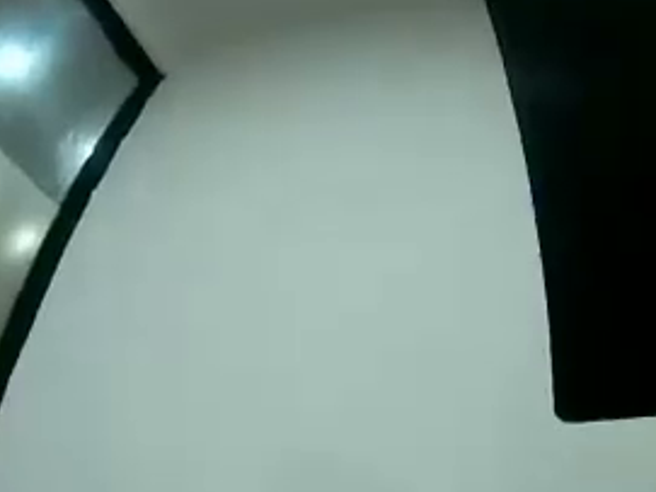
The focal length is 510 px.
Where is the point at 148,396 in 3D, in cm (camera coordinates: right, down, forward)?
(-34.8, 27.7, 91.4)

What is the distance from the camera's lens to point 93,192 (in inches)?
53.94

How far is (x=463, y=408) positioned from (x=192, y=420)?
0.475 metres

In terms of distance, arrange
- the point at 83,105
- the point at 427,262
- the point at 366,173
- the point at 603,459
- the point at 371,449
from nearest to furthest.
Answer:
the point at 603,459
the point at 371,449
the point at 427,262
the point at 366,173
the point at 83,105

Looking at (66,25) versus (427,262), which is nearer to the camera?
(427,262)

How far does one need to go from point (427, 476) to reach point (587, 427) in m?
0.254

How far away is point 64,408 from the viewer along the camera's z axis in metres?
0.965

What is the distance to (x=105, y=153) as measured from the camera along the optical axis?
4.692 feet

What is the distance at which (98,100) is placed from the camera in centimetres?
142.5

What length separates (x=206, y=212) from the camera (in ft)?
3.768

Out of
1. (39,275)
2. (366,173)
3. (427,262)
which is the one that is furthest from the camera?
(39,275)

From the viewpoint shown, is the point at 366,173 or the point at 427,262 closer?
the point at 427,262

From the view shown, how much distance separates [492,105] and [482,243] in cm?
38.7

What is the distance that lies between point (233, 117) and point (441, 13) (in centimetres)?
66.4

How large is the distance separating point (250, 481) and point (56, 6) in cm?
137.7

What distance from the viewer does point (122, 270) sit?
1138 mm

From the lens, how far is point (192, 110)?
1431mm

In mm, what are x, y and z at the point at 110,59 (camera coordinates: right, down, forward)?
(-676, -627, 1460)

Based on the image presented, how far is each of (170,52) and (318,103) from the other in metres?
0.682

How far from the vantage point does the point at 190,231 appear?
1129 millimetres

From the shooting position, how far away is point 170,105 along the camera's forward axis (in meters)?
1.493

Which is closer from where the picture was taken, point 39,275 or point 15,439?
point 15,439

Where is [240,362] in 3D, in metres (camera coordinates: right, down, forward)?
(-0.157, 0.205, 0.893)
